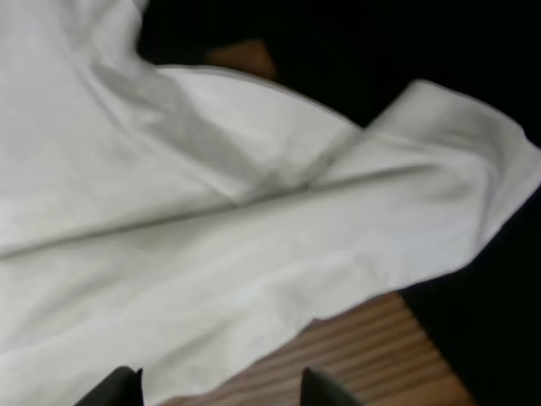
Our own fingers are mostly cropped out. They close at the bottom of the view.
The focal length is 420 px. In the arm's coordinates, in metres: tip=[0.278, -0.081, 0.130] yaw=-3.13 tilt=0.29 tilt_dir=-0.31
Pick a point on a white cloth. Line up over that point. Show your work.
White cloth: at (90, 212)
Spot straight below the gripper: (296, 213)
Gap right in the picture ≈ -0.127 m
Gap up in the picture ≈ -0.011 m
Picture right, in the arm's axes = (cos(yaw), sin(yaw)) = (cos(-3.13), sin(-3.13)) = (-1.000, -0.012)
Picture up, in the arm's axes = (-sin(yaw), cos(yaw)) = (0.012, -1.000)
Move = gap right · picture right + gap up · picture up = -0.127 · (-1.000, -0.012) + (-0.011) · (0.012, -1.000) = (0.127, 0.013) m
Goal = tip + move = (0.278, -0.081) + (0.127, 0.013) = (0.405, -0.068) m
Length of the move = √(0.127² + 0.013²) = 0.128 m
Already lined up (within 0.02 m)? 0.128 ≥ 0.02, so no
